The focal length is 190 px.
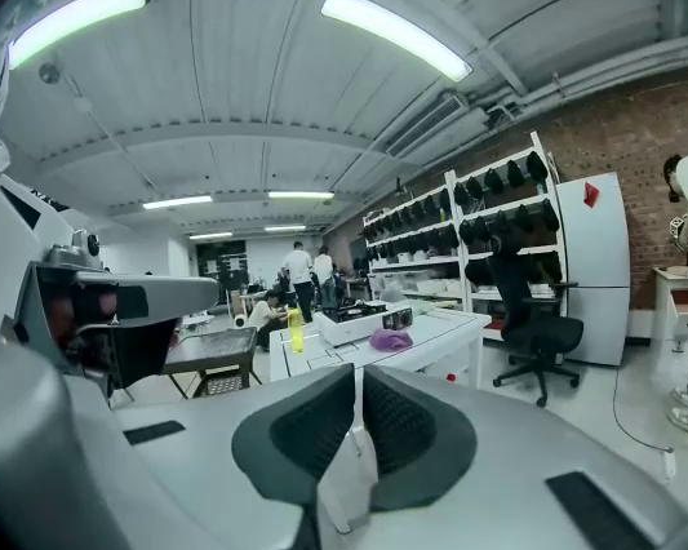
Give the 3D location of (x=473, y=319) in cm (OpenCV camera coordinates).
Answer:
(51.5, 18.3, 68.1)

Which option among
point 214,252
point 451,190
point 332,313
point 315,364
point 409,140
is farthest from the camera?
point 214,252

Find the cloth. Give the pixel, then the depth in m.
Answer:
(391, 340), 0.560 m

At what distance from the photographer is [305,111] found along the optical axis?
1.88 meters

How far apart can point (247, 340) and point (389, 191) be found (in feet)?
12.46

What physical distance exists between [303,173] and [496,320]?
384.3 cm

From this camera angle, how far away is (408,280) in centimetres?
277.8

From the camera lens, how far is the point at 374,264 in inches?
141.82

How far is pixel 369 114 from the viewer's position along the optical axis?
2.00 m

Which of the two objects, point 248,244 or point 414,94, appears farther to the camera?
point 248,244

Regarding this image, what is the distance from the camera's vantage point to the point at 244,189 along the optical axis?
3652 mm

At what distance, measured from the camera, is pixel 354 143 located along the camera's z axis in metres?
2.44

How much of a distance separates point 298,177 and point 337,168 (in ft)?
2.62

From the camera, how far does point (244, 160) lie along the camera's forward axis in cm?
267.8

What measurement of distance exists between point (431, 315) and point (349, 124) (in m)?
2.59

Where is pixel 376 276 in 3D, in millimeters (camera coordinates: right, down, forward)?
(577, 37, 3455)

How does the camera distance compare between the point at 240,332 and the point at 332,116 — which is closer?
the point at 240,332

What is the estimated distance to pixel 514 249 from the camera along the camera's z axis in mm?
1223
